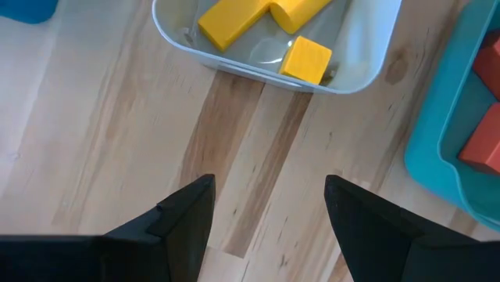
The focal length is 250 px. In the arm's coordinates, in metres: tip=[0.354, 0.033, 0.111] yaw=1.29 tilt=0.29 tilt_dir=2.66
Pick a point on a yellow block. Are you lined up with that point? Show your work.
Yellow block: at (306, 61)
Spot straight below the gripper: (255, 155)
Offset right in the image ≈ 0.038 m
Offset up in the image ≈ 0.075 m
Image right, in the arm's axes = (cos(yaw), sin(yaw)) = (cos(1.29), sin(1.29)) = (0.277, 0.961)
Image up, in the arm's axes = (-sin(yaw), cos(yaw)) = (-0.961, 0.277)
Move = offset right × image right + offset up × image up = 0.038 × (0.277, 0.961) + 0.075 × (-0.961, 0.277) = (-0.062, 0.057) m
Target = tip + move = (0.354, 0.033) + (-0.062, 0.057) = (0.292, 0.090) m
Distance to move = √((-0.062)² + 0.057²) = 0.084 m
Lined up (within 0.02 m)? 0.084 ≥ 0.02, so no
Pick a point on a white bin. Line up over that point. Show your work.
White bin: at (351, 27)
Spot straight below the gripper: (255, 155)
Offset right in the image ≈ 0.078 m
Offset up in the image ≈ 0.107 m
Image right, in the arm's axes = (cos(yaw), sin(yaw)) = (cos(1.29), sin(1.29)) = (0.277, 0.961)
Image up, in the arm's axes = (-sin(yaw), cos(yaw)) = (-0.961, 0.277)
Move = offset right × image right + offset up × image up = 0.078 × (0.277, 0.961) + 0.107 × (-0.961, 0.277) = (-0.081, 0.105) m
Target = tip + move = (0.354, 0.033) + (-0.081, 0.105) = (0.273, 0.138) m
Distance to move = √((-0.081)² + 0.105²) = 0.133 m
Lined up to begin with (within 0.02 m)? 0.133 ≥ 0.02, so no
